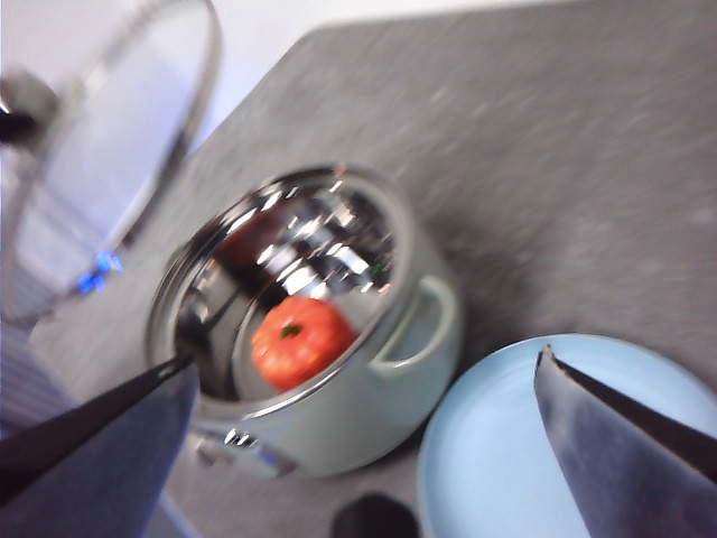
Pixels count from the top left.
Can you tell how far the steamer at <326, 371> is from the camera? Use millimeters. 314
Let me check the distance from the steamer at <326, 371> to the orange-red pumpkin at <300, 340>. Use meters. 0.074
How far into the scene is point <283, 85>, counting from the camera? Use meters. 0.901
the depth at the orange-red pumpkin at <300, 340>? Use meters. 0.383
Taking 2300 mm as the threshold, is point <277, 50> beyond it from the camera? No.
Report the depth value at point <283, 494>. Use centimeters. 42.8
